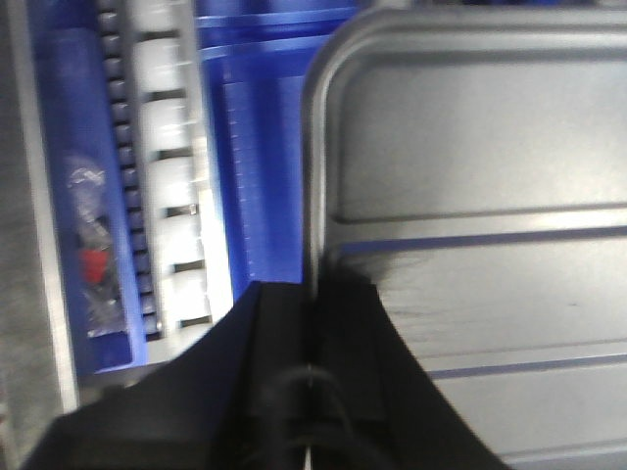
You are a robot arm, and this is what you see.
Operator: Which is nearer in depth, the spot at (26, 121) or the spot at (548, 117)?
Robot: The closer one is the spot at (548, 117).
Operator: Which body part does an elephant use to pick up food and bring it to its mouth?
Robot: An elephant uses its trunk to pick up food.
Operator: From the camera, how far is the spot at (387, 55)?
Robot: That's 9.8cm.
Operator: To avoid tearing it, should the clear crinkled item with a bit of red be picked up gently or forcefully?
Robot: Gently
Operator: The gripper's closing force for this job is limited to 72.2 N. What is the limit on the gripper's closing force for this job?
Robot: 72.2 N
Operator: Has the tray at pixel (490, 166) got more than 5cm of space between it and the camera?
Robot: Yes
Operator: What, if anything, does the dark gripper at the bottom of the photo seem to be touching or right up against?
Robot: The grey panel's raised rim
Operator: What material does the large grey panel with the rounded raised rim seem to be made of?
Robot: Metal
